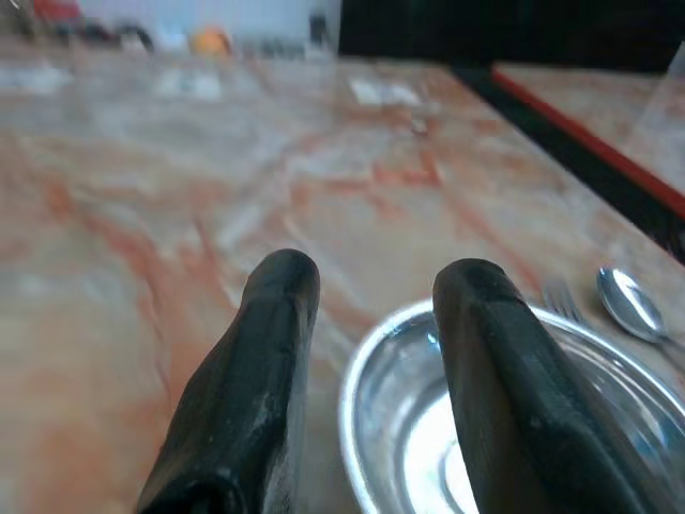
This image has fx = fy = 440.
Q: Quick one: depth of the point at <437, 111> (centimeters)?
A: 61.9 cm
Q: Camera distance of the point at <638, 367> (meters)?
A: 0.190 m
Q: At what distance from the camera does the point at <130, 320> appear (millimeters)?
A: 253 mm
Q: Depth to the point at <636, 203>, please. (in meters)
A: 0.448 m
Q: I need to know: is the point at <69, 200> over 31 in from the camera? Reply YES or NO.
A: NO
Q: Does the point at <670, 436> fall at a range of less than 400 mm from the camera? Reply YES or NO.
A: YES
